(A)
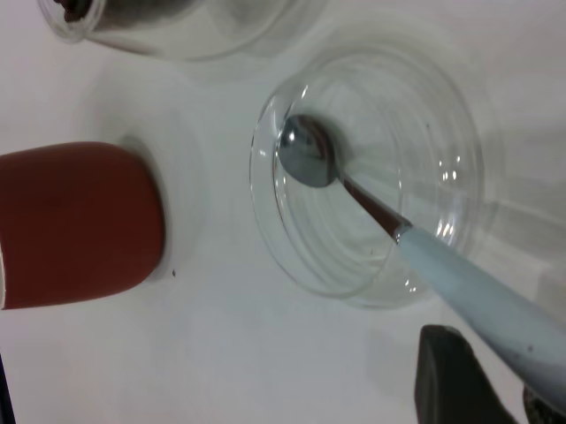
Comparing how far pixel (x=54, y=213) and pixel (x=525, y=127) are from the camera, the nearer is pixel (x=525, y=127).
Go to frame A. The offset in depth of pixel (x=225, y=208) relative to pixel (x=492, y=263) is eleven centimetres.
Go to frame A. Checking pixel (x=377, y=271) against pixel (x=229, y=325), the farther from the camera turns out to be pixel (x=229, y=325).
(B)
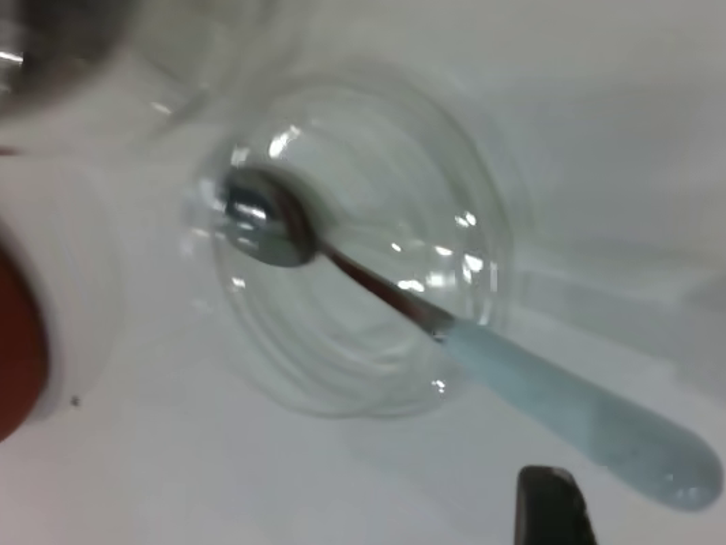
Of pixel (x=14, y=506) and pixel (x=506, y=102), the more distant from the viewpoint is pixel (x=14, y=506).
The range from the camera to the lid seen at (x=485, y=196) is twenty centimetres.
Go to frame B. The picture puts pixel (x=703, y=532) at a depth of nineteen centimetres.
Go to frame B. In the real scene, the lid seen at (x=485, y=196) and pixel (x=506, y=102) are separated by two centimetres, point to point.
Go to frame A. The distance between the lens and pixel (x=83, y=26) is seventeen centimetres.
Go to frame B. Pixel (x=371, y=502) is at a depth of twenty-five centimetres.
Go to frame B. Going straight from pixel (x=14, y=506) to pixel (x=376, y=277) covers twenty-four centimetres.
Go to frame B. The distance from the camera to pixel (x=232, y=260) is twenty-five centimetres.
